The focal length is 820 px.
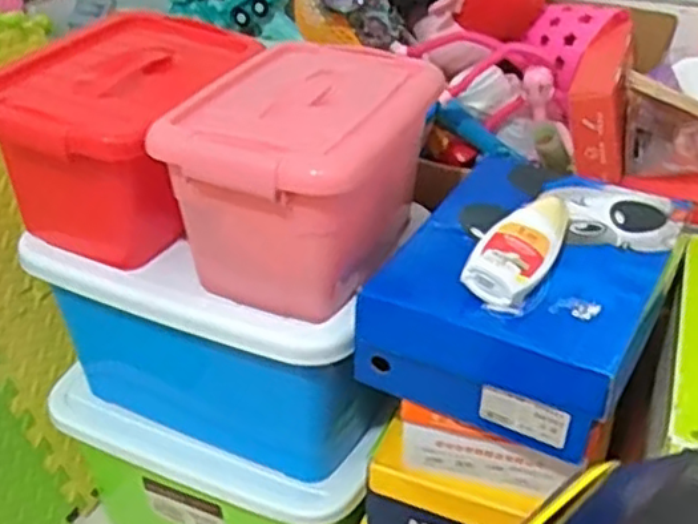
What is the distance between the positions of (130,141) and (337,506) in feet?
1.40

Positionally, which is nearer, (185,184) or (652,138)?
(185,184)

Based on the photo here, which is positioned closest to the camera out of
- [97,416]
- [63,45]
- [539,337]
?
[539,337]

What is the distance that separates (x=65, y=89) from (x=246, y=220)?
0.23m

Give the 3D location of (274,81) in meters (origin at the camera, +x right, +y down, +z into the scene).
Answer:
(-0.070, -0.169, 0.771)

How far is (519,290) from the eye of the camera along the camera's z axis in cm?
64.4

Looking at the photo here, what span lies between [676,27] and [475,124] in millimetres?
280

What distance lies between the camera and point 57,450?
1.07 m

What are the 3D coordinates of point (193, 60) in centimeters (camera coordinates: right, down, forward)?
(-16.2, -21.0, 85.1)

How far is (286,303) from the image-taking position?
2.404ft

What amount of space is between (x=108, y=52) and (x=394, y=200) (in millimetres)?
328

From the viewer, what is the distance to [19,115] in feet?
2.38

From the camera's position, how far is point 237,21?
1.21m

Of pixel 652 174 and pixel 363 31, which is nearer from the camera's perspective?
pixel 652 174

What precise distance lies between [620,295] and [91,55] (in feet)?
1.83

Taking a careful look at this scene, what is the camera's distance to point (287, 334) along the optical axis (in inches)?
28.91

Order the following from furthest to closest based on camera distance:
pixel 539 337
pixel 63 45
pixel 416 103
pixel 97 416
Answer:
1. pixel 97 416
2. pixel 63 45
3. pixel 416 103
4. pixel 539 337

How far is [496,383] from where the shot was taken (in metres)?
0.66

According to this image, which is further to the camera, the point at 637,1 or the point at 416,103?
the point at 637,1

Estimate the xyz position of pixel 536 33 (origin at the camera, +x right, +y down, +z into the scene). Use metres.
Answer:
(0.228, -0.278, 1.008)

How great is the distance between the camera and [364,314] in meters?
0.69

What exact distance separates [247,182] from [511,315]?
0.23 metres

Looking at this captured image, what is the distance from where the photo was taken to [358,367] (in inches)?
28.29
